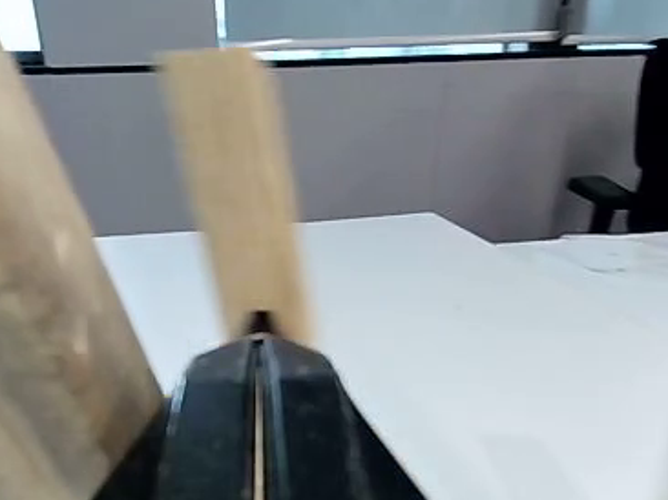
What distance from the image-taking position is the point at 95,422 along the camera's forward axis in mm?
71

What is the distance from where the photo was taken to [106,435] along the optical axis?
73 mm

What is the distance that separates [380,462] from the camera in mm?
64

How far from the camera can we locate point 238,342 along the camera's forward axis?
0.278ft

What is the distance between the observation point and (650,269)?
0.708 metres

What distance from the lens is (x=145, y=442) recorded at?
0.198 feet
